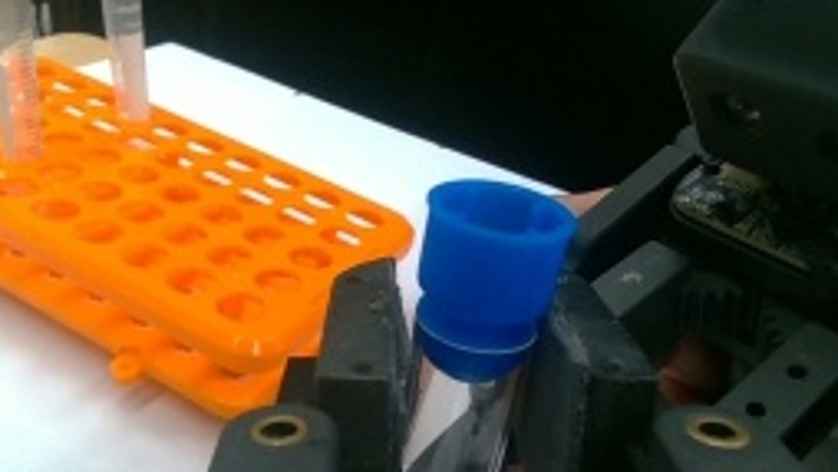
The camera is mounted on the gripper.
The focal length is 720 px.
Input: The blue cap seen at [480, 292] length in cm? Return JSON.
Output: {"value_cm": 2.4}
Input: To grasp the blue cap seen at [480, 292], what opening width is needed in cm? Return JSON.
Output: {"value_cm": 1.5}
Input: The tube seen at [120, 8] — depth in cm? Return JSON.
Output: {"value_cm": 31.7}
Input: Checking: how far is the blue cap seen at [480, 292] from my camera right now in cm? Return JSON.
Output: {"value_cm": 8.2}
